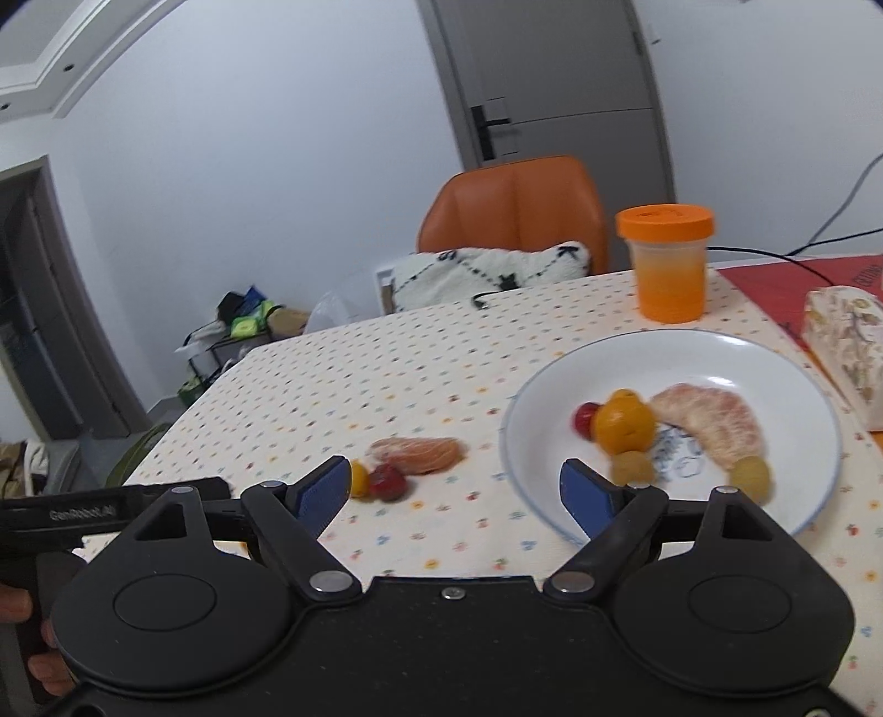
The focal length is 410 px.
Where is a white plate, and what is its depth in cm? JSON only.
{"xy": [795, 417], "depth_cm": 18.6}
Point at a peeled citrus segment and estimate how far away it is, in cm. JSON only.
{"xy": [415, 456], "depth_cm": 27.5}
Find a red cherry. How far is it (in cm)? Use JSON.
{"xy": [387, 483], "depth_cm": 26.0}
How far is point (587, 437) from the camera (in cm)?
25.5
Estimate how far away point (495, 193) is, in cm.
95.2
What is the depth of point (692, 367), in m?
0.268
